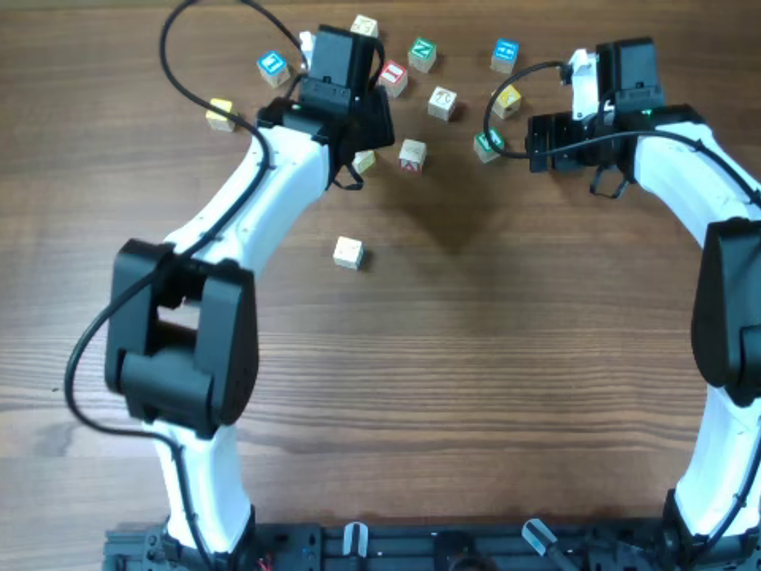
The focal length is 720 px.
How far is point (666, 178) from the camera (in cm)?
63.6
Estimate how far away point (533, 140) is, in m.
0.869
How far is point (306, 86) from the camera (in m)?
0.688
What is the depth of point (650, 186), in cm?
66.9
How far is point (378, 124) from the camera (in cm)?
81.4
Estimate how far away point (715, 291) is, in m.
0.516
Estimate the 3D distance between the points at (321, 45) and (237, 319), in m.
0.314
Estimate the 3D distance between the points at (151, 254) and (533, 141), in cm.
51.7
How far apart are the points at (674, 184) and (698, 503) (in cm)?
28.7
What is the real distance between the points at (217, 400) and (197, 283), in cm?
8.4
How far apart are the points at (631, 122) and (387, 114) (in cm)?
28.3
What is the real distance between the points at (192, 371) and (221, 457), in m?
0.133
